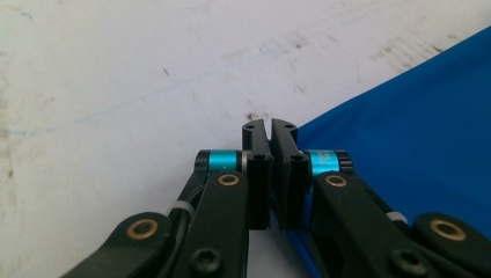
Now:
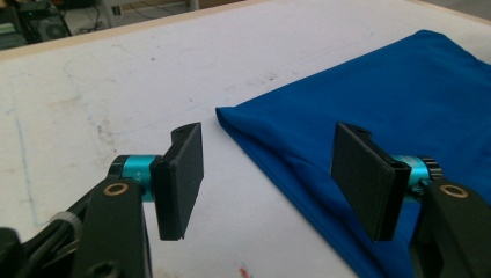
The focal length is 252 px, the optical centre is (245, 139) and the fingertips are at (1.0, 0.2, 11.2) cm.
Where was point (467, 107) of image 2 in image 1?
out of view
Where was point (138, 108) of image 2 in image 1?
[70, 79]
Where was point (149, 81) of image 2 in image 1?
[97, 26]
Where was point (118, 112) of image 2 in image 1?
[29, 85]
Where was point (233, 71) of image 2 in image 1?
[239, 24]
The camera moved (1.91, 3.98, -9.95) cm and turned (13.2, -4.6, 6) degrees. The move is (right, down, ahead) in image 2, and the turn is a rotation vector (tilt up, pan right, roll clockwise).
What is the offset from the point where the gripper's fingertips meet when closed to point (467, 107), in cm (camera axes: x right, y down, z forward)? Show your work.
Same point in image 1: out of view, so can't triangulate
Depth by eye ≈ 26.0 cm
Right of the camera ≈ 23.1 cm
Down from the camera ≈ -3.3 cm
From the fingertips = (right, down, depth) - fingertips = (23.1, -3.3, 26.0) - (1.0, 0.2, 11.2) = (22.1, -3.5, 14.8) cm
Between the fingers? no
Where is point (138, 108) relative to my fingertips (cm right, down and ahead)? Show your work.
Same point in image 1: (70, 79)
Lens distortion: small
With the camera's turn undone = (70, 79) rotated by (-13.2, 4.6, -6) degrees = (99, 156)
Disparity in y = 156 - 108 = 48 px
Pixels from centre = 156 - 139 = 17 px
Depth = (focal length × move down - pixels from centre × move ahead) / disparity = (252 × 3.98 - 17 × (-9.95)) / 48 = (1002.96 - (-169.15)) / 48 = 1172.11 / 48 = 24.4 cm
Right of the camera = (x - centre x) × depth / focal length = (138 - 245) × 24.4 / 252 = -10.4 cm
Down from the camera = (y - centre y) × depth / focal length = (108 - 139) × 24.4 / 252 = -3.0 cm
From the fingertips = (right, down, depth) - fingertips = (-10.4, -3.0, 24.4) - (1.0, 0.2, 11.2) = (-11.4, -3.2, 13.2) cm
Between the fingers? no
